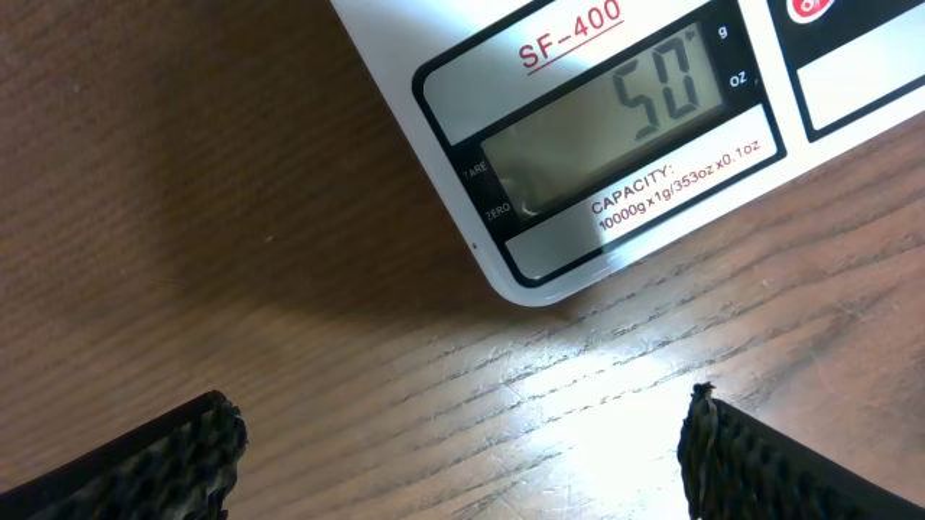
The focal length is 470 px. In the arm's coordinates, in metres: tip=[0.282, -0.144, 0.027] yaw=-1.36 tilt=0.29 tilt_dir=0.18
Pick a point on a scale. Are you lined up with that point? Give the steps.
Scale: at (604, 117)
Where the gripper would land: (458, 357)
Gap right in the picture ~ 0.032 m
Gap up in the picture ~ 0.064 m
Picture right, in the arm's axes = (cos(yaw), sin(yaw)) = (cos(-1.36), sin(-1.36)) = (0.209, -0.978)
Picture up, in the arm's axes = (-sin(yaw), cos(yaw)) = (0.978, 0.209)
Move = gap right * picture right + gap up * picture up = 0.032 * (0.209, -0.978) + 0.064 * (0.978, 0.209) = (0.069, -0.018) m
New position = tip + move = (0.282, -0.144) + (0.069, -0.018) = (0.351, -0.162) m
Distance to move = sqrt(0.069**2 + (-0.018)**2) = 0.071 m
Lined up (within 0.02 m)? 0.071 >= 0.02, so no
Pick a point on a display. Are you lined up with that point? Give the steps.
Display: at (633, 107)
Where the gripper would land: (458, 357)
Gap right in the picture ~ 0.038 m
Gap up in the picture ~ 0.066 m
Picture right, in the arm's axes = (cos(yaw), sin(yaw)) = (cos(-1.36), sin(-1.36)) = (0.209, -0.978)
Picture up, in the arm's axes = (-sin(yaw), cos(yaw)) = (0.978, 0.209)
Move = gap right * picture right + gap up * picture up = 0.038 * (0.209, -0.978) + 0.066 * (0.978, 0.209) = (0.072, -0.023) m
New position = tip + move = (0.282, -0.144) + (0.072, -0.023) = (0.354, -0.167) m
Distance to move = sqrt(0.072**2 + (-0.023)**2) = 0.076 m
Lined up (within 0.02 m)? 0.076 >= 0.02, so no
